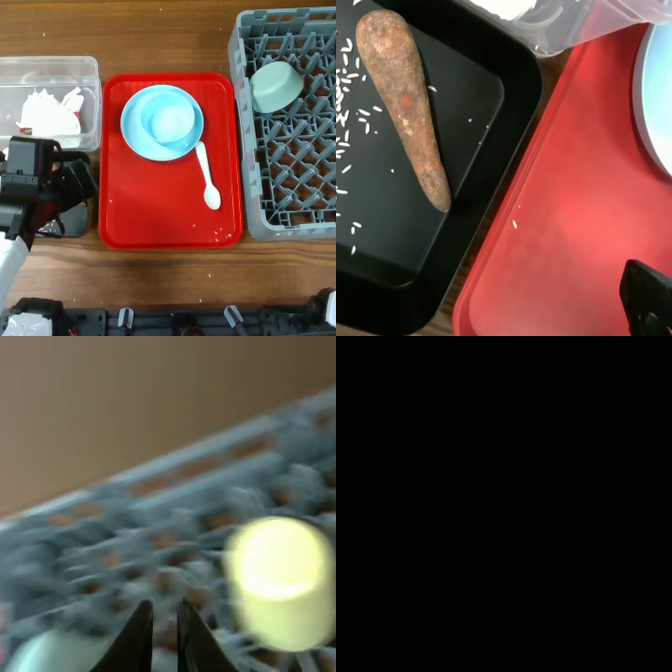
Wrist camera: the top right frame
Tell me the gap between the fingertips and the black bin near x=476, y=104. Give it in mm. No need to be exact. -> 138
